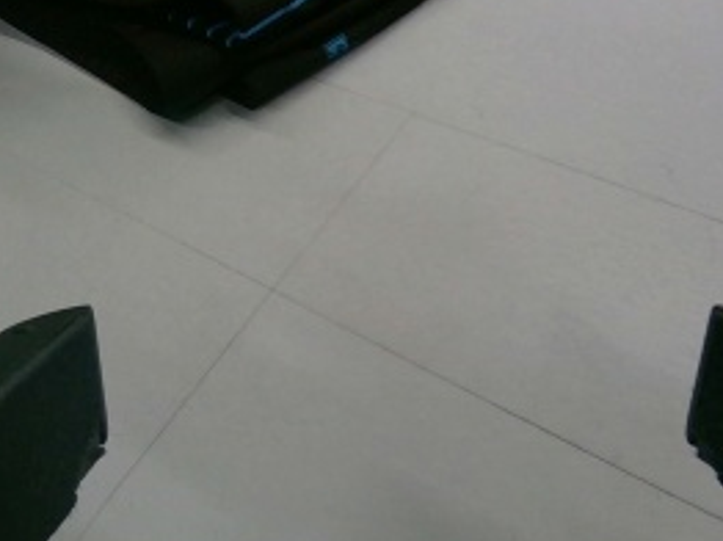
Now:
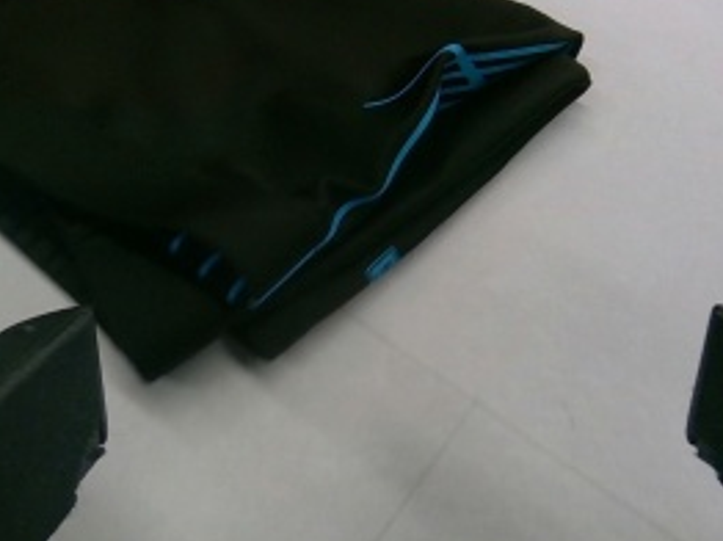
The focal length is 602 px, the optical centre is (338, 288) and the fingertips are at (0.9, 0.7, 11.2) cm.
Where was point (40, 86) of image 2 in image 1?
out of view
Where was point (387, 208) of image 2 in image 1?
[337, 3]
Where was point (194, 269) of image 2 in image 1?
[185, 23]
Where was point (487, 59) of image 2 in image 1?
out of view
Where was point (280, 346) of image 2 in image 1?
[261, 100]
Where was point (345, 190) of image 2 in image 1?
out of view
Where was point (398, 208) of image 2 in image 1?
[345, 5]
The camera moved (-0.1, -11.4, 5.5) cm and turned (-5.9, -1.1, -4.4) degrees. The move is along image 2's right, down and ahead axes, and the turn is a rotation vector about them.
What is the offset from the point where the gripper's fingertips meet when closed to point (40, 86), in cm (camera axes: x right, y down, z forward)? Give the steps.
In image 1: out of view, so can't triangulate
Depth by eye ~ 17.7 cm
Right of the camera ~ -8.9 cm
Down from the camera ~ -6.0 cm
From the fingertips = (right, down, depth) - fingertips = (-8.9, -6.0, 17.7) - (0.9, 0.7, 11.2) = (-9.8, -6.7, 6.5) cm
Is that point where the fingertips would close? no
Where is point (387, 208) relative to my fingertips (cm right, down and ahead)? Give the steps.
In image 1: (337, 3)
Lens distortion: small
With the camera's turn undone = (337, 3) rotated by (5.9, 1.1, 4.4) degrees = (374, -76)
Disparity in y = -76 - 208 = -284 px
Pixels from centre = -76 - 288 = -364 px
Depth = (focal length * move down - pixels from centre * move ahead) / disparity = (602 * (-11.4) - (-364) * 5.5) / (-284) = (-6862.8 - (-2002)) / (-284) = -4860.8 / (-284) = 17.1 cm
Right of the camera = (x - centre x) * depth / focal length = (387 - 338) * 17.1 / 602 = 1.4 cm
Down from the camera = (y - centre y) * depth / focal length = (208 - 288) * 17.1 / 602 = -2.3 cm
From the fingertips = (right, down, depth) - fingertips = (1.4, -2.3, 17.1) - (0.9, 0.7, 11.2) = (0.5, -3.0, 5.9) cm
Is that point where the fingertips would close? no
